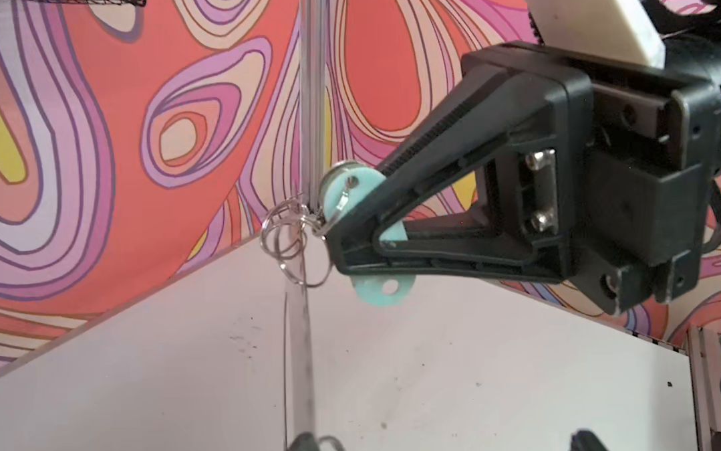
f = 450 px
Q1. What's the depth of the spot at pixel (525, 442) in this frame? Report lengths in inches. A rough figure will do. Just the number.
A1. 18

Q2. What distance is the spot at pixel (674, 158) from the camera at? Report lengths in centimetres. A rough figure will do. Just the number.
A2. 11

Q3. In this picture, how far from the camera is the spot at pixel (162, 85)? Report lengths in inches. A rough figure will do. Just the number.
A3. 26

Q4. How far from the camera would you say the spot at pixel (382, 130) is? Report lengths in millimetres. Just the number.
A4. 835

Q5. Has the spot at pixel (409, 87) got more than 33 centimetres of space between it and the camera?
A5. Yes

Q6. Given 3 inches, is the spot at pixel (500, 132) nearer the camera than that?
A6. No

